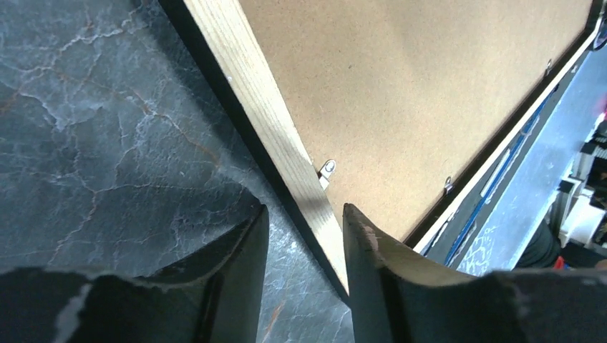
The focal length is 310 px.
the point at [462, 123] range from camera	23.7 cm
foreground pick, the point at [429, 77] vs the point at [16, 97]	the point at [16, 97]
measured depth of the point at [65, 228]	9.9 cm
